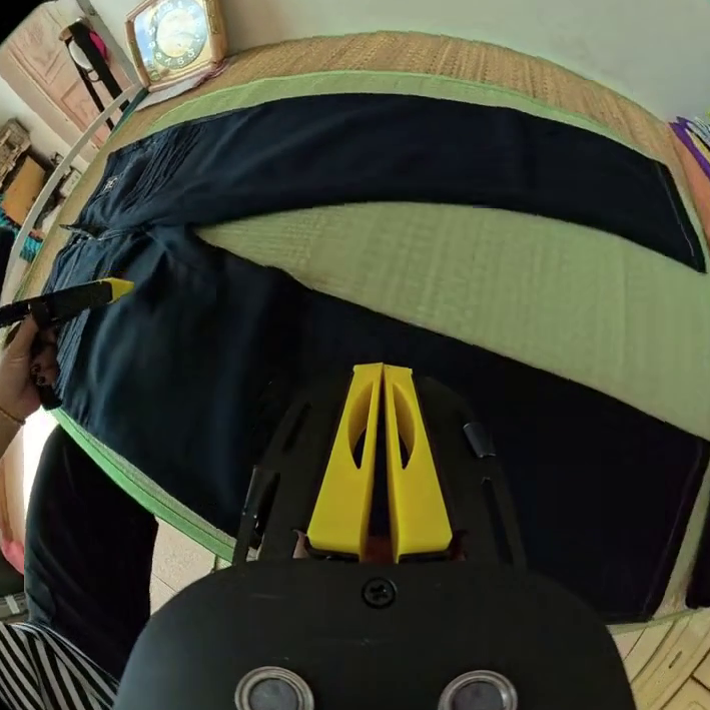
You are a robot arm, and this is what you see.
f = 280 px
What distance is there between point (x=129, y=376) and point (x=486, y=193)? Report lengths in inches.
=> 17.3 in
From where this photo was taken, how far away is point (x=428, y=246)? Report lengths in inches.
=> 9.7 in
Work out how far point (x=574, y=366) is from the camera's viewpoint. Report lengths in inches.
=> 7.6 in
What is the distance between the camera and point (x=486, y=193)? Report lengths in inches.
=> 9.9 in
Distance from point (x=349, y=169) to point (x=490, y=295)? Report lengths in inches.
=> 8.2 in
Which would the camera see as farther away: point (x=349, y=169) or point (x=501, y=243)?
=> Point (x=349, y=169)
